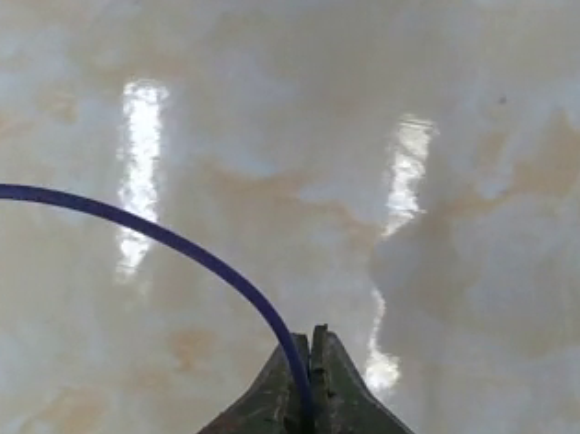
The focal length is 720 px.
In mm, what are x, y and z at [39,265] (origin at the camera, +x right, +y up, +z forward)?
(-75, -15, 220)

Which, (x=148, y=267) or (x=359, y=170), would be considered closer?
(x=359, y=170)

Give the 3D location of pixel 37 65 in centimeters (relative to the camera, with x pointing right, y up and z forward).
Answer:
(-7.2, 4.3, 21.1)

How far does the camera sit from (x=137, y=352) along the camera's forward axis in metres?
0.214

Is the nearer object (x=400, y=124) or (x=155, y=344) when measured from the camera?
(x=400, y=124)

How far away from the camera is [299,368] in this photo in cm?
11.6

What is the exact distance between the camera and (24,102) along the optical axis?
214 mm

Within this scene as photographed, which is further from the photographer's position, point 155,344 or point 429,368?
point 155,344

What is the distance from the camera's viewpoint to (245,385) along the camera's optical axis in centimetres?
20.5

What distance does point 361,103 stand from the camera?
0.603 feet

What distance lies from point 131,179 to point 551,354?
0.403 feet

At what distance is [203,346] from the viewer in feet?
0.681

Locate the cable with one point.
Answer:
(19, 192)

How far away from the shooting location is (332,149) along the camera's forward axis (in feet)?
0.616

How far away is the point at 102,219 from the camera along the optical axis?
211 mm

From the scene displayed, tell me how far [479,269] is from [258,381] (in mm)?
87

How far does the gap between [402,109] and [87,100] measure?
89mm

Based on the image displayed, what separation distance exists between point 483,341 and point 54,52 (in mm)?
142
